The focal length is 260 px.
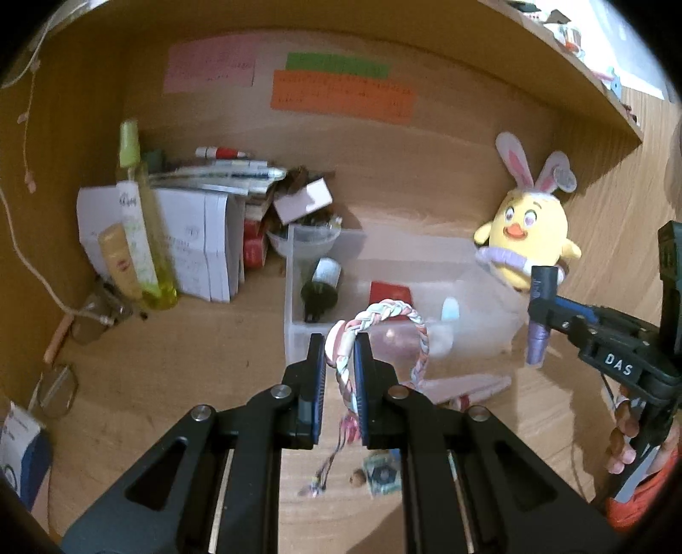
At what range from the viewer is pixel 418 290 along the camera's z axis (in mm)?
363

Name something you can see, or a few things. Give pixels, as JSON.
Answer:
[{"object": "clear bin", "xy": [294, 337]}, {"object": "braided bracelet", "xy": [386, 313]}]

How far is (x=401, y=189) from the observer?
16.16 inches

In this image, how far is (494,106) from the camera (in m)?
0.323

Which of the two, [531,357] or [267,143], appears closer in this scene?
[531,357]

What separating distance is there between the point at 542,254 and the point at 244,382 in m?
0.443

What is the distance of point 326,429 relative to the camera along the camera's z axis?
19.1cm

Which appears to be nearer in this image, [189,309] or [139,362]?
[139,362]

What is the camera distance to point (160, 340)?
230 millimetres

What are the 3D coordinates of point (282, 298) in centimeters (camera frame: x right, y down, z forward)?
(-7.1, 2.9, 31.7)

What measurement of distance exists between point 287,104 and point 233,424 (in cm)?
38.3

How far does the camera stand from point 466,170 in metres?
0.398

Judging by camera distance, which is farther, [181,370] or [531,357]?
[181,370]

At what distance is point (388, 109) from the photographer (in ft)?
1.083

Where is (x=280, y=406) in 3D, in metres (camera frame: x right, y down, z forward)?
(-0.018, 0.039, 0.070)

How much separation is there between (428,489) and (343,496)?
0.158 meters

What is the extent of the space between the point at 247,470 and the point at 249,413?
0.072 ft

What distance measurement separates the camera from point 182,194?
219 mm
